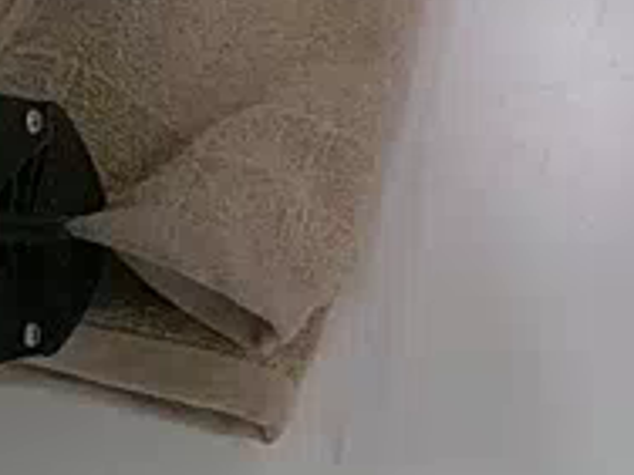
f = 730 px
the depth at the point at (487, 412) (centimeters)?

About 23.1 centimeters

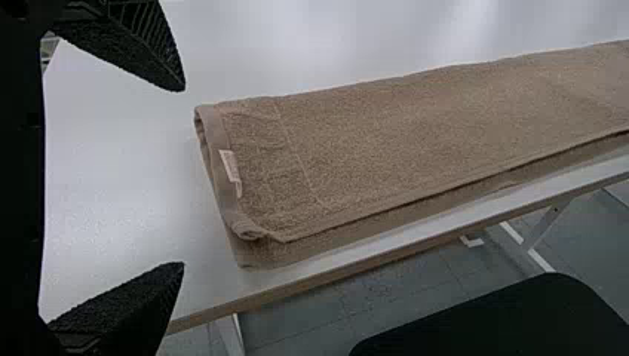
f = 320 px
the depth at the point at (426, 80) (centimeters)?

About 35.8 centimeters

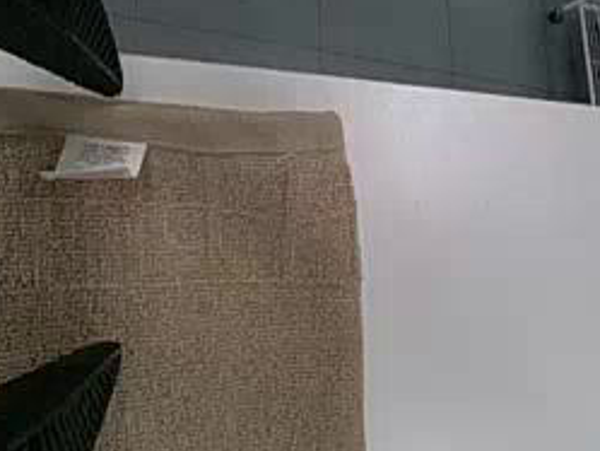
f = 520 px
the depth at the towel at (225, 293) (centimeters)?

About 21.8 centimeters

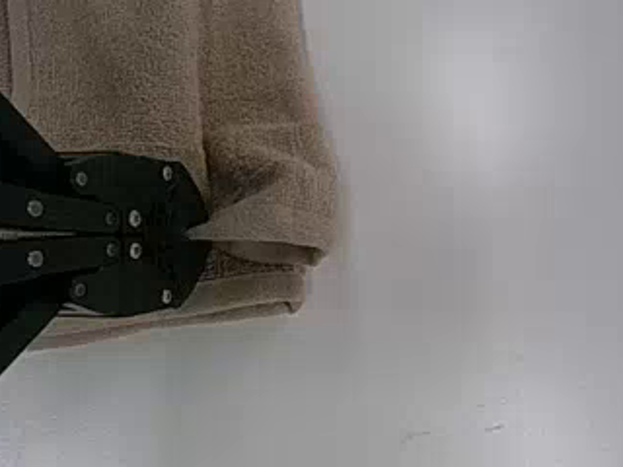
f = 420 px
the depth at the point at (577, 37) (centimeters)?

About 33.4 centimeters

